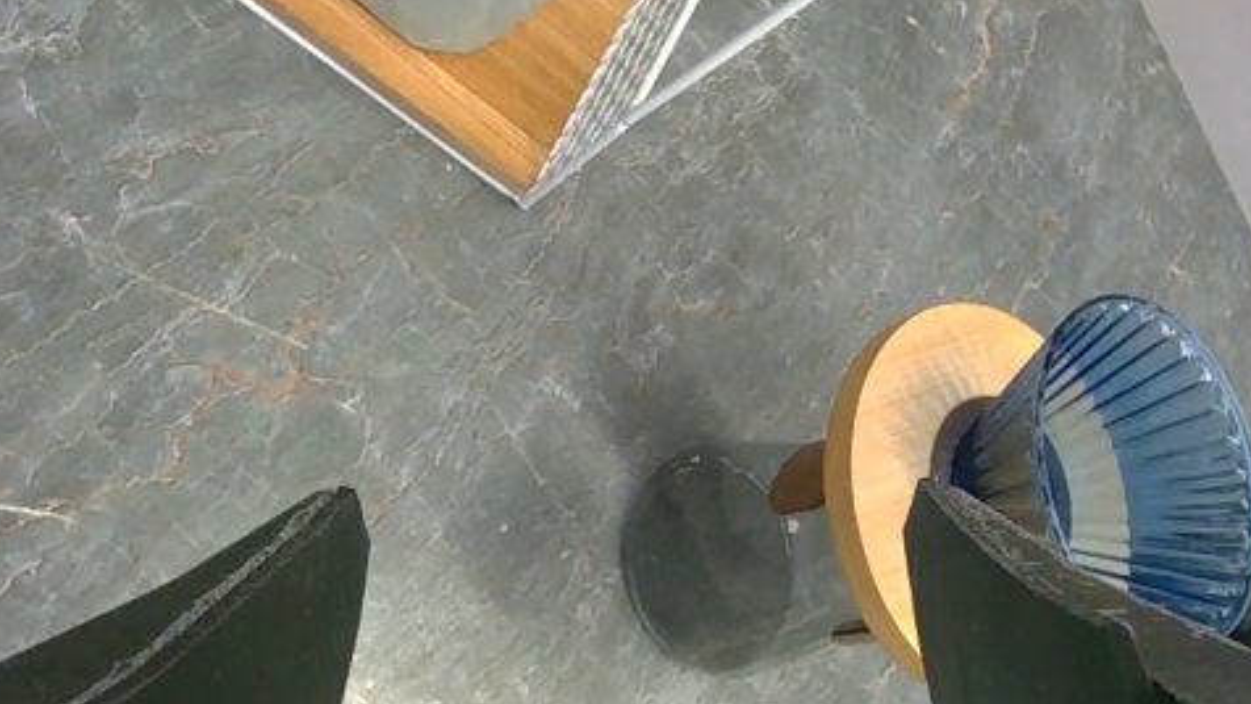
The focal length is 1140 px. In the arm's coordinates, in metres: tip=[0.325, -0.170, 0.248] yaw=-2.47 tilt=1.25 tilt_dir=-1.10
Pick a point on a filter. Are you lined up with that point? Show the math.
Filter: at (1107, 450)
Going straight down, the gripper lands at: (229, 645)
Gap right in the image ≈ 0.215 m
Gap up in the image ≈ 0.054 m
Image right, in the arm's axes = (cos(yaw), sin(yaw)) = (cos(-2.47), sin(-2.47)) = (-0.783, -0.622)
Image up, in the arm's axes = (-sin(yaw), cos(yaw)) = (0.622, -0.783)
Move = gap right * image right + gap up * image up = 0.215 * (-0.783, -0.622) + 0.054 * (0.622, -0.783) = (-0.135, -0.176) m
New position = tip + move = (0.325, -0.170) + (-0.135, -0.176) = (0.190, -0.346) m
Length of the move = sqrt((-0.135)^2 + (-0.176)^2) = 0.222 m
Lined up (within 0.02 m)? 0.222 >= 0.02, so no
